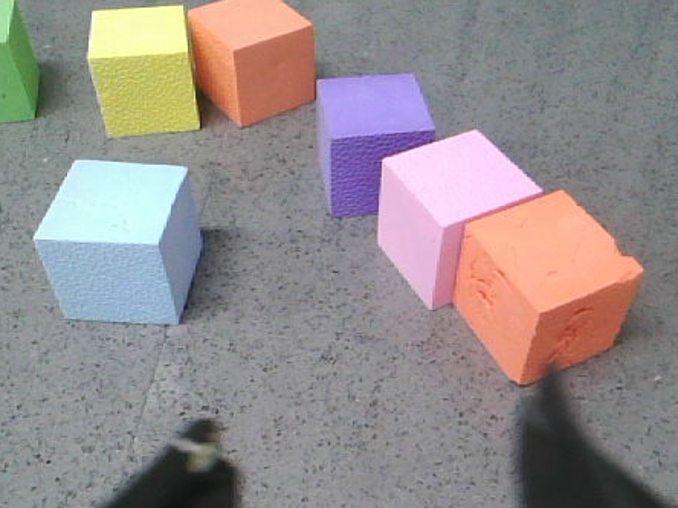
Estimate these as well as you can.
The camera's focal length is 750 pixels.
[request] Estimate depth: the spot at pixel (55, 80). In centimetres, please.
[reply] Depth: 56.0 cm.
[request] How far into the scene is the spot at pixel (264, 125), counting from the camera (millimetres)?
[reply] I'd say 520 mm.
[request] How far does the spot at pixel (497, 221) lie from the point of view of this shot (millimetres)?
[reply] Around 361 mm.
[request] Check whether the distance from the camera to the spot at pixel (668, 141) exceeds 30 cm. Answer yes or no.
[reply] Yes
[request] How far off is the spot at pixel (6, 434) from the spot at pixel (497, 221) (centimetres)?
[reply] Roughly 24.8 cm in a straight line.
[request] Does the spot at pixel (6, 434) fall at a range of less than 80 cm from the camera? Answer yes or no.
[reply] Yes
